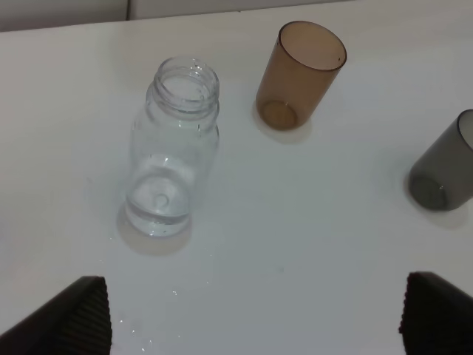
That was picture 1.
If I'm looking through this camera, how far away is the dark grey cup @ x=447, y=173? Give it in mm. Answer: The depth is 393 millimeters.
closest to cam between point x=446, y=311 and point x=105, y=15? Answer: Point x=446, y=311 is closer.
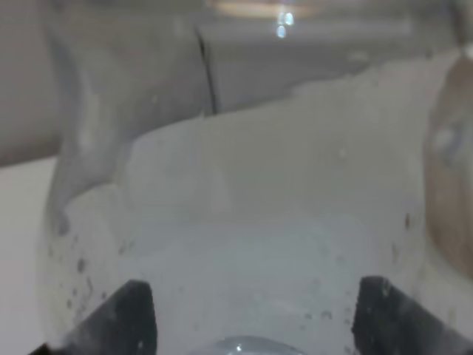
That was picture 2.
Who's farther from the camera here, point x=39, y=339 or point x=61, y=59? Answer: It's point x=61, y=59.
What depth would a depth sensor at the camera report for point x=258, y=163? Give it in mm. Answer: It's about 228 millimeters away.
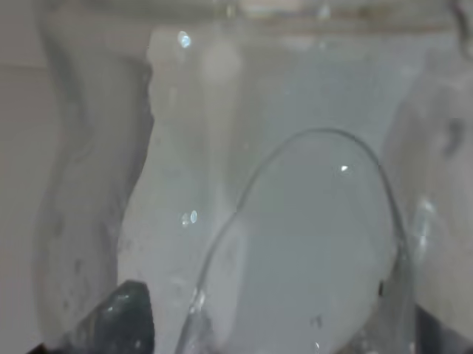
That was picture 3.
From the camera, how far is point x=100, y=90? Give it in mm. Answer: I'd estimate 270 millimeters.
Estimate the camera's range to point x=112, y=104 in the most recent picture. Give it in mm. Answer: About 267 millimeters from the camera.
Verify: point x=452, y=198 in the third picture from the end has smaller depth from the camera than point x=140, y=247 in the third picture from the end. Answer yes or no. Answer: no
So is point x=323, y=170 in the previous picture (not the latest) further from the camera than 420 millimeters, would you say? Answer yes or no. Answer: no
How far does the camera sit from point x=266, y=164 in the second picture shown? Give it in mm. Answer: Roughly 227 millimeters.
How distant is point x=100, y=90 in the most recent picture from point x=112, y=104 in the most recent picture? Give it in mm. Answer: Approximately 13 millimeters.
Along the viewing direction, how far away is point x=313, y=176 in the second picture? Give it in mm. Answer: Depth: 222 millimeters.
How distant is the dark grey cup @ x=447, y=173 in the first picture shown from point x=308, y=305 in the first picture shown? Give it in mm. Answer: I'd say 171 millimeters.
